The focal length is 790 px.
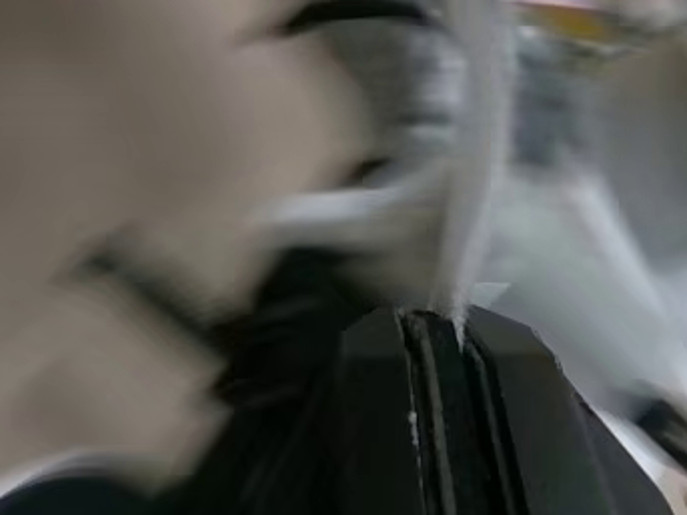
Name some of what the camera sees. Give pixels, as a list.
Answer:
- thin white strap [467,111]

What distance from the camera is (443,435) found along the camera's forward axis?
6.7cm

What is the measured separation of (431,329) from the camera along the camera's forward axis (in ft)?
0.267

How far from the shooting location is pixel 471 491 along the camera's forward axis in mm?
63

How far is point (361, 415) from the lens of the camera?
0.068 meters

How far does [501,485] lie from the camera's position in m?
0.062

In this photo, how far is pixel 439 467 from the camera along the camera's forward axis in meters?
0.064

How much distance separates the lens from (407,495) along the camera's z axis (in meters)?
0.060

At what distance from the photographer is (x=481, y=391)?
7.1cm
